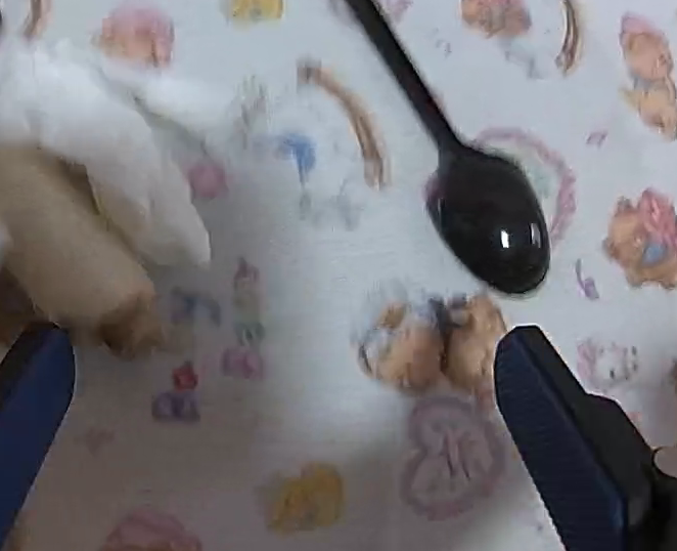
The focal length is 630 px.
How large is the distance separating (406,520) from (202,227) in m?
0.081

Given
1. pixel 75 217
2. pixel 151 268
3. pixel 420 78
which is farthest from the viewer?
pixel 420 78

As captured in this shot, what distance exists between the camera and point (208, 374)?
13.5 centimetres

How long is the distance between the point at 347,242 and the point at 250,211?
24mm

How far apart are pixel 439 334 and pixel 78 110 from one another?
0.095 metres

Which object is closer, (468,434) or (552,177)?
(468,434)

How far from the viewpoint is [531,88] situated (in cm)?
17.2

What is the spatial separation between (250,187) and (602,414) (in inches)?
3.77

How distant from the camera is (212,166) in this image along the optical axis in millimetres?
148

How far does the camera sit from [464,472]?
139 mm

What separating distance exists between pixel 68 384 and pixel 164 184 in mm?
49

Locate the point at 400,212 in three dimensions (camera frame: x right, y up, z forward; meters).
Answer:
(0.015, 0.015, 0.154)

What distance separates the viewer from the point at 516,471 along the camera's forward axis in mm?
141

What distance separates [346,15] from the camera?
0.168 metres

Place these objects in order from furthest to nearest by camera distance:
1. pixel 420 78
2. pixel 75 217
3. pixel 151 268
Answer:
pixel 420 78
pixel 151 268
pixel 75 217

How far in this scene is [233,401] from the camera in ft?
0.442

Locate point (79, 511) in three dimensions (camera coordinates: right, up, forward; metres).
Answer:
(-0.054, -0.053, 0.122)

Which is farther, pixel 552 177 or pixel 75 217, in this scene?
pixel 552 177

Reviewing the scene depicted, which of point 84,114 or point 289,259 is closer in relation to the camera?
point 84,114

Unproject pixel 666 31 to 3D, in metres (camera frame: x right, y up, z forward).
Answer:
(0.120, 0.081, 0.192)

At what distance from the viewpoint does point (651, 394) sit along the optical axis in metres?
0.152

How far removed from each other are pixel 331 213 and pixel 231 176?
0.085 feet

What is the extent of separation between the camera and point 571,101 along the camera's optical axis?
6.83 inches
